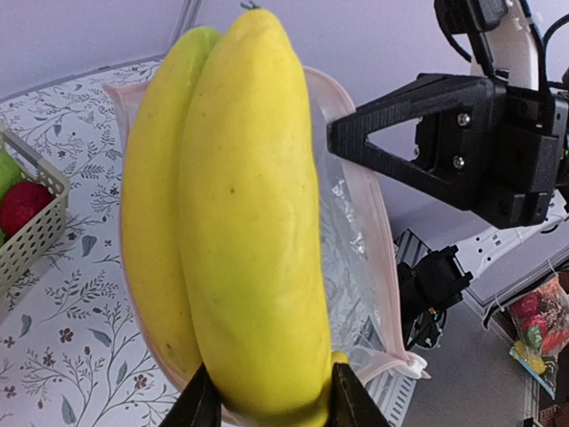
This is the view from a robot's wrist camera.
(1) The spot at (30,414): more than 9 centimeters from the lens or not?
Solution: Yes.
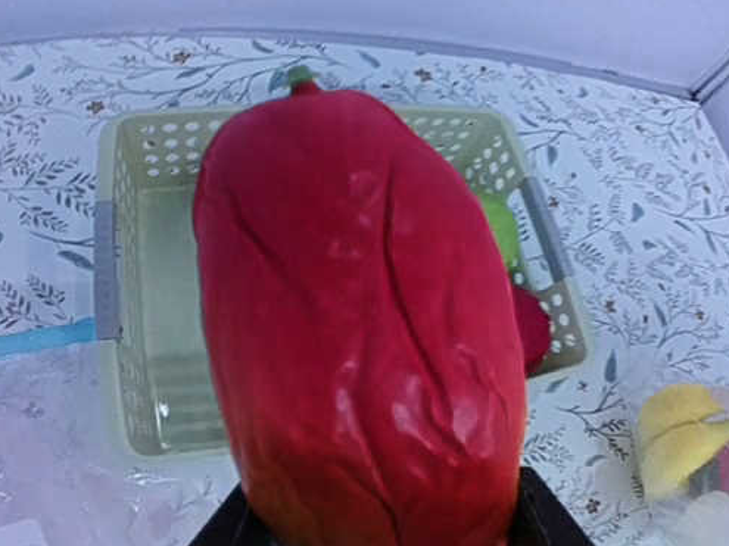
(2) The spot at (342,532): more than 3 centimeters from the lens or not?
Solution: Yes.
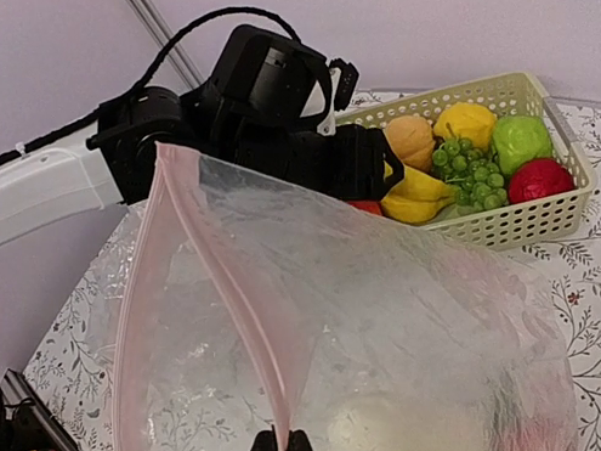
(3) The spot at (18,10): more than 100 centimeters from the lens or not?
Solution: No.
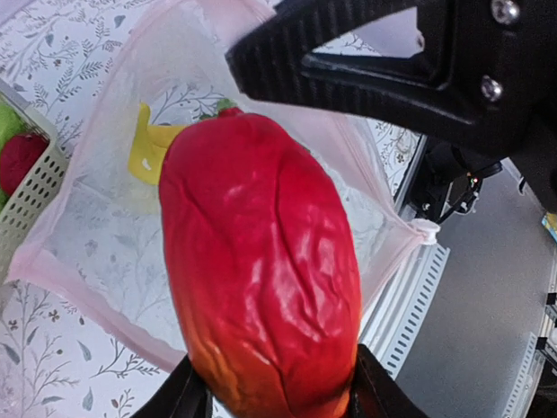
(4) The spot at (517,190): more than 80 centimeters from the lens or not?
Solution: No.
